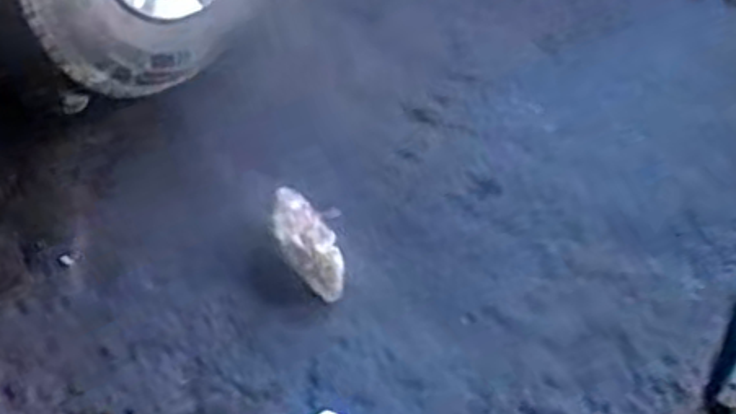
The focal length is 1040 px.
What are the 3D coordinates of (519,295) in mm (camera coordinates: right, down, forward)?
(147, 86, 1006)

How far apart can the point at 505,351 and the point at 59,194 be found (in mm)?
477

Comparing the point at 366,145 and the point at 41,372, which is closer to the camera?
the point at 41,372

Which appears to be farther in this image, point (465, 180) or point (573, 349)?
point (465, 180)

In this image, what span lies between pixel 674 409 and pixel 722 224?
20.0 centimetres

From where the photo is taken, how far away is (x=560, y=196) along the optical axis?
1052 millimetres

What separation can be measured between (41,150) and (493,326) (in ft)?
1.669

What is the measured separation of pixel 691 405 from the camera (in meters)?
0.965

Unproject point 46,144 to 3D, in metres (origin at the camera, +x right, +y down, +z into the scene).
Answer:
(-0.343, -0.067, 1.121)

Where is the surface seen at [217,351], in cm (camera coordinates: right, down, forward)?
(-14.0, 13.5, 97.7)

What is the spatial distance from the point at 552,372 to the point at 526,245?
0.470ft

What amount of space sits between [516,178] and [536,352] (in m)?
0.171

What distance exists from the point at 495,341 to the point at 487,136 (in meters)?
0.202

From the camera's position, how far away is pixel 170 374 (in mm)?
985

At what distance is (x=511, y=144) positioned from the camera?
0.981 m

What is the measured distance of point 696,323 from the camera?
1.015m

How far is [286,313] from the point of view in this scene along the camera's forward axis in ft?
3.348

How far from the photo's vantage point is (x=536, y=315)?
1010 mm

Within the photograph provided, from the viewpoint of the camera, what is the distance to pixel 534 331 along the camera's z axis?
1.016 m

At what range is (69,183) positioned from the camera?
1.070 m
